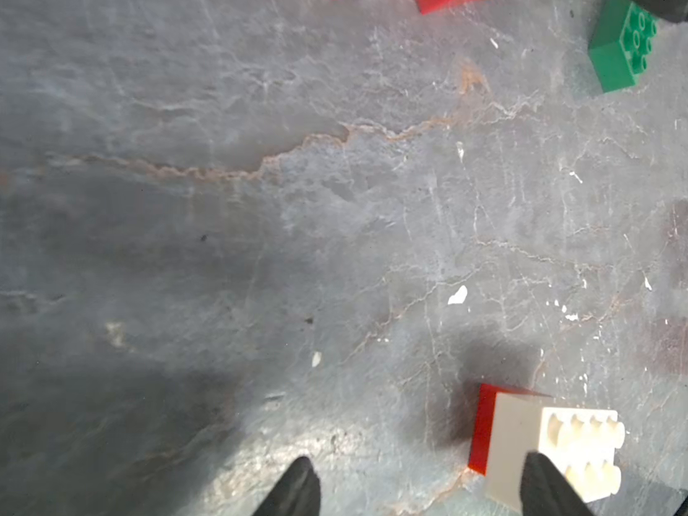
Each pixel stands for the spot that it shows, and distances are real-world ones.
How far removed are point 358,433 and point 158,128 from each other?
0.318 ft

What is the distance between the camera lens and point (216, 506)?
0.111 meters

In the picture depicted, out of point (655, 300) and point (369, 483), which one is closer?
point (369, 483)

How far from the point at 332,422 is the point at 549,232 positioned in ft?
0.459

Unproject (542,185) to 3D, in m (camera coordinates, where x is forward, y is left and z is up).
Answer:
(0.193, -0.100, 0.034)

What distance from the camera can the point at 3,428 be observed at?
89mm

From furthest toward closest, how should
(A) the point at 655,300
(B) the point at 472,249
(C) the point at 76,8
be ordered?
(A) the point at 655,300, (B) the point at 472,249, (C) the point at 76,8

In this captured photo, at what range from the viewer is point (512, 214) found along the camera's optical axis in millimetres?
179

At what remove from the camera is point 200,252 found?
0.350 feet

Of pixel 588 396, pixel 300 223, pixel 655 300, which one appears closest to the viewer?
pixel 300 223

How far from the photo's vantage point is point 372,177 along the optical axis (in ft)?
0.439

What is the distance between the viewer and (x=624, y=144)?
253 millimetres

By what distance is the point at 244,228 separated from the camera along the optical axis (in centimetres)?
11.2

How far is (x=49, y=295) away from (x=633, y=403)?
32.5 cm

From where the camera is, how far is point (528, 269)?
7.39 inches

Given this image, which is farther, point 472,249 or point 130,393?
point 472,249

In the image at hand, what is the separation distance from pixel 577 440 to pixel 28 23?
181 millimetres

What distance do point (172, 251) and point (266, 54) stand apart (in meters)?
0.053

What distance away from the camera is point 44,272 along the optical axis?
0.300 ft

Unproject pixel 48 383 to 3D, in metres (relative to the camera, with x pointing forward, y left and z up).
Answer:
(0.093, 0.055, -0.022)

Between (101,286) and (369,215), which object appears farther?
(369,215)

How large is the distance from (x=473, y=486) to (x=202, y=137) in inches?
6.14

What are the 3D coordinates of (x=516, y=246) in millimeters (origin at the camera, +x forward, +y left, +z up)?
(181, -80, 5)
